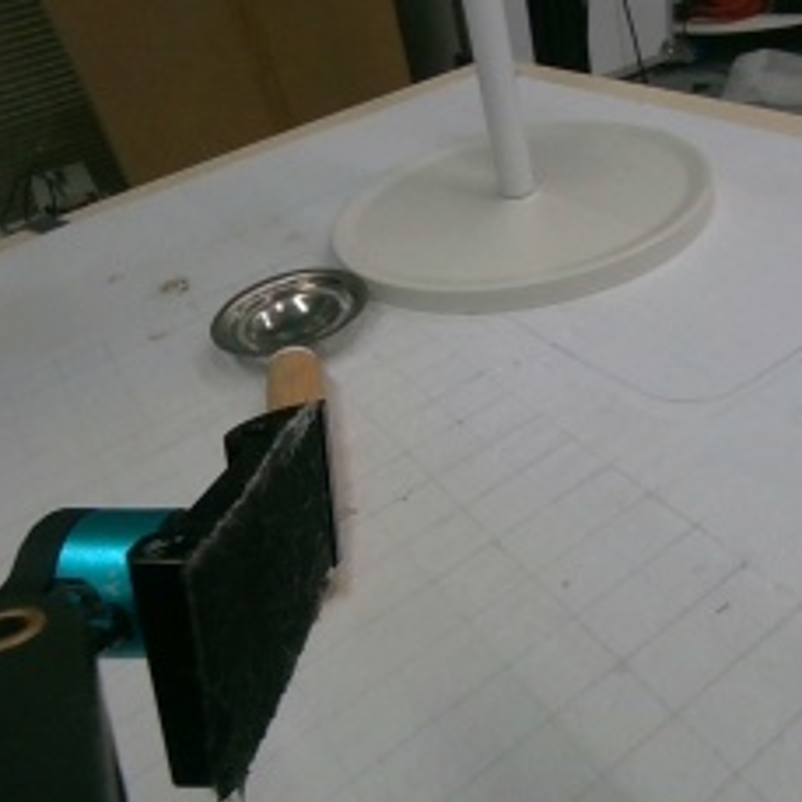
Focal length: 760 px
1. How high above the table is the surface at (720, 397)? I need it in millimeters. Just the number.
0
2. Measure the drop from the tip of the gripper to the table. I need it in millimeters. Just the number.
100
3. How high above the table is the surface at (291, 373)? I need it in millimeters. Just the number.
21
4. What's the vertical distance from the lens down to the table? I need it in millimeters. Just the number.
176
